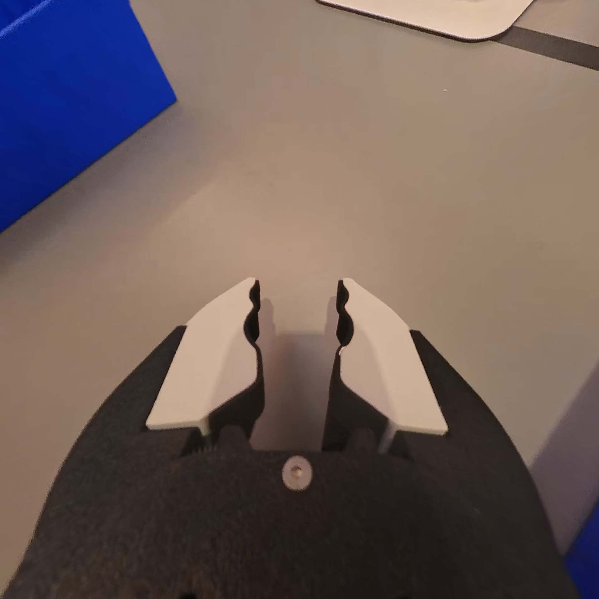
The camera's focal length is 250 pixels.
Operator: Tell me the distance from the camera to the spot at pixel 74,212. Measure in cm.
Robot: 26.1 centimeters
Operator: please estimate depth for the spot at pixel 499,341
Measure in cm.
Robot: 15.7 centimeters
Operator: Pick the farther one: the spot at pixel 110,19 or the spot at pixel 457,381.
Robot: The spot at pixel 110,19
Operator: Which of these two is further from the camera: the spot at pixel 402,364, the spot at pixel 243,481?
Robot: The spot at pixel 402,364
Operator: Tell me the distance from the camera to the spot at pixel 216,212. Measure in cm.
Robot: 22.9 centimeters
